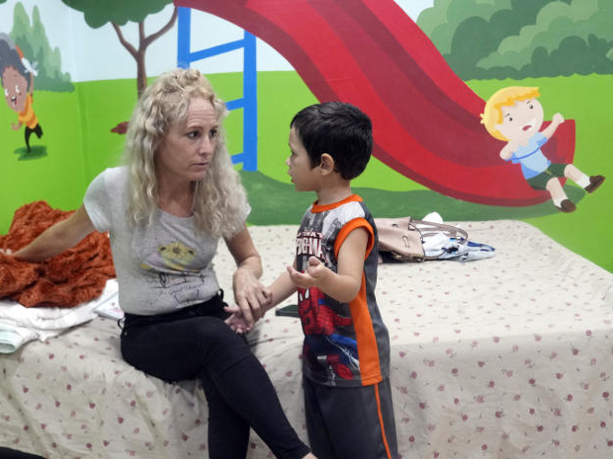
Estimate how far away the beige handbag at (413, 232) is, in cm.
254.5
